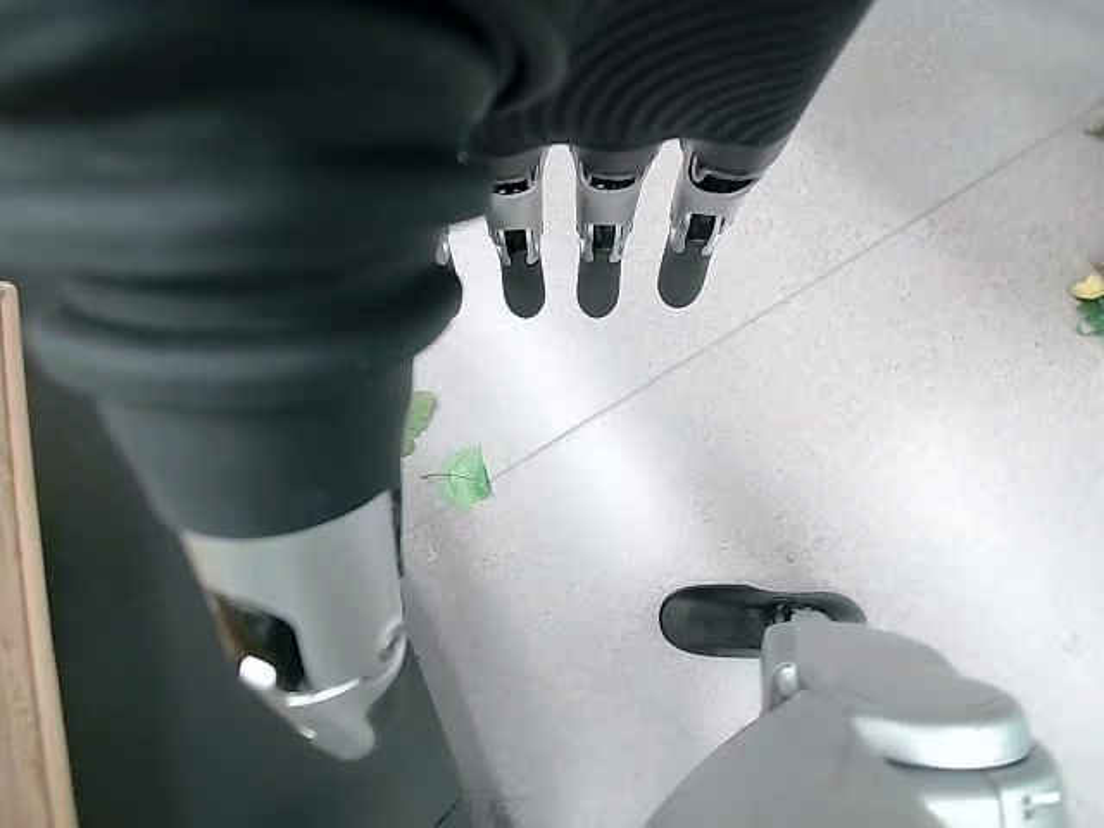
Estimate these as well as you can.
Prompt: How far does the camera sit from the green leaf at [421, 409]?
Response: about 702mm

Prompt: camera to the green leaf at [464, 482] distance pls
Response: about 670mm

